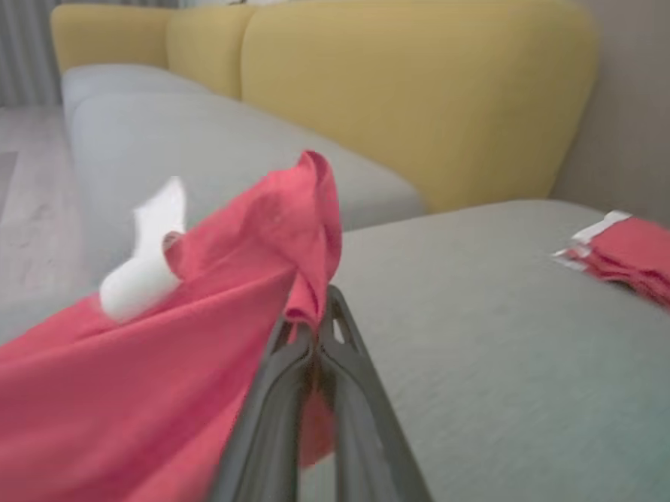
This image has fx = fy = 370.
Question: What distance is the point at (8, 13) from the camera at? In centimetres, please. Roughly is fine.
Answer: 240

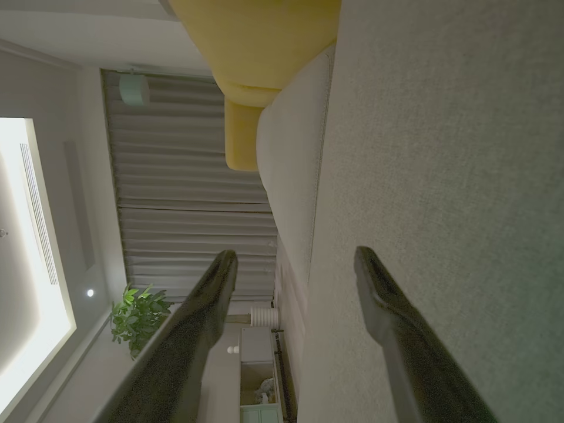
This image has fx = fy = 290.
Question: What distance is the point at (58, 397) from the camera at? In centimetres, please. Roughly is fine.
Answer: 264

